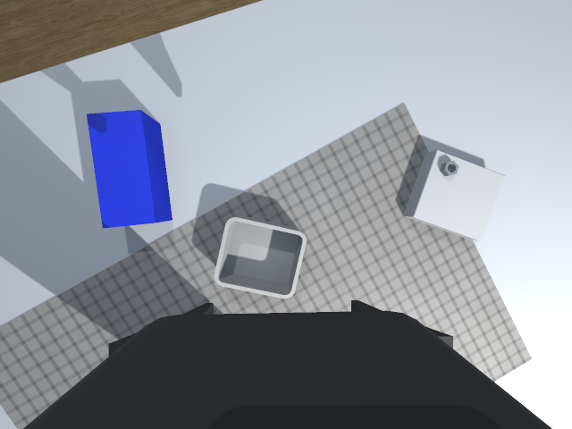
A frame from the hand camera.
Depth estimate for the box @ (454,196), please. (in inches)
11.6 in

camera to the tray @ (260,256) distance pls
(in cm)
30.5 cm

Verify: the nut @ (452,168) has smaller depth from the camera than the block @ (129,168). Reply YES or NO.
NO

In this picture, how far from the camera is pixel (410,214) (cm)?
30.1 cm

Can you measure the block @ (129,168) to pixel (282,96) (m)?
0.198 m

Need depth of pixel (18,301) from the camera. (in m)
0.293 m

